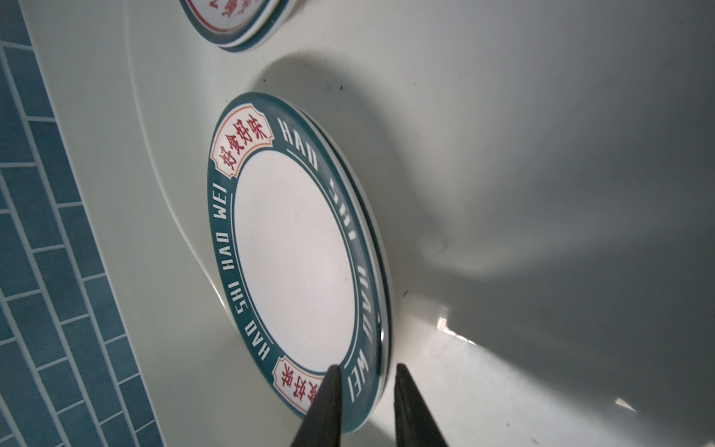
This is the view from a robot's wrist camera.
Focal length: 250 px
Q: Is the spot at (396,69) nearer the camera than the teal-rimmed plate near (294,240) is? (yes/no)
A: Yes
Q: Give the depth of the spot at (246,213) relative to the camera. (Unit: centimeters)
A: About 16.3 cm.
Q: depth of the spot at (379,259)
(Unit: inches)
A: The depth is 3.5 in.
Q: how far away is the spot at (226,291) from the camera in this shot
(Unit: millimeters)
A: 195 mm, roughly.
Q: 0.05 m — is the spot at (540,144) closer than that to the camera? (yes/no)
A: No
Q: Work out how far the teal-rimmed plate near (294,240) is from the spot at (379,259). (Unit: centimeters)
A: It comes to 7.0 cm.
